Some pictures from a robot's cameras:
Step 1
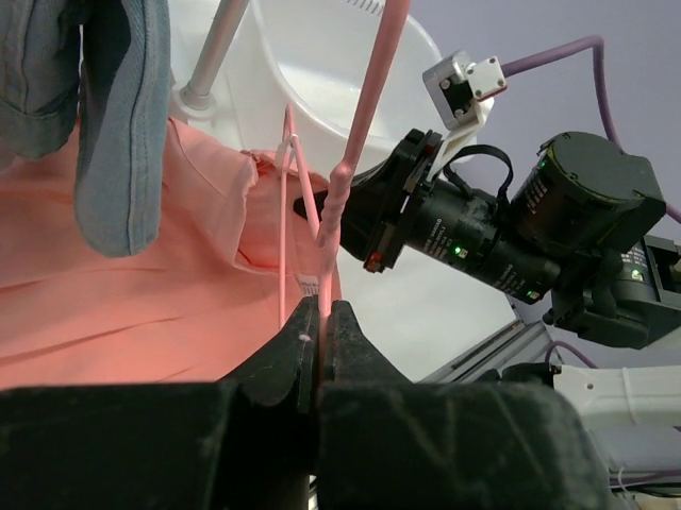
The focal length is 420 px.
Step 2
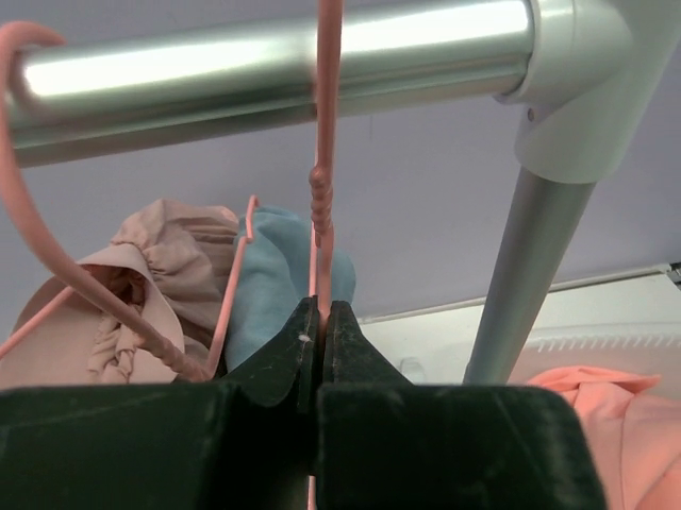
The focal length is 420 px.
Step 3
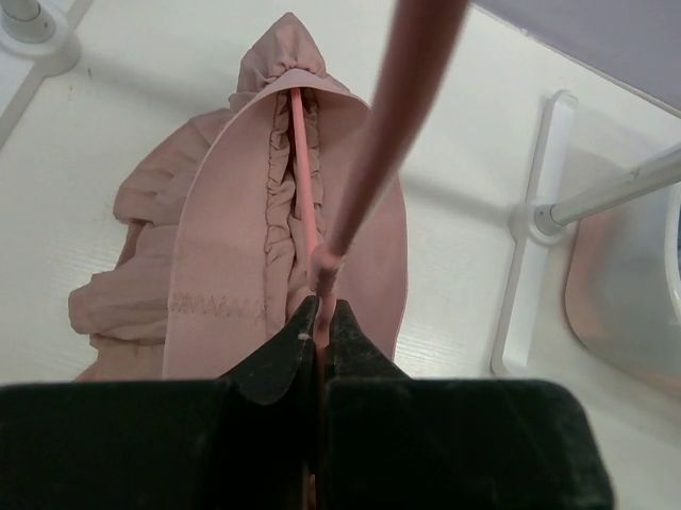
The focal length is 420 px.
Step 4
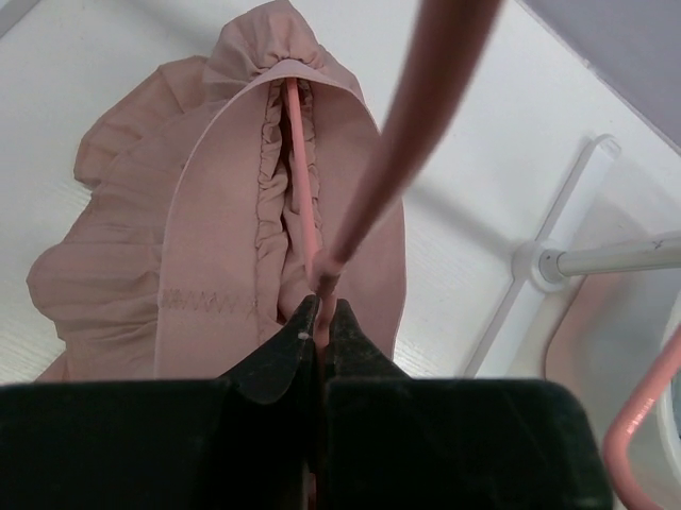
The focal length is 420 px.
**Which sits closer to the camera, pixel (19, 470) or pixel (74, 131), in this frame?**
pixel (19, 470)

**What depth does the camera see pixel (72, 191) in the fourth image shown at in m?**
0.317

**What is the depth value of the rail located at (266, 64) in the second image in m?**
0.073

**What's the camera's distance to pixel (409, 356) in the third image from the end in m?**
0.582

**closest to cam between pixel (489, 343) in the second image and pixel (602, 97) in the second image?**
pixel (602, 97) in the second image

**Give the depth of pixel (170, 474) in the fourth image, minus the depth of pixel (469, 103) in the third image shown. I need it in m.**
-0.467

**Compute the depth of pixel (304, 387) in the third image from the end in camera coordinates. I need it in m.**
0.075

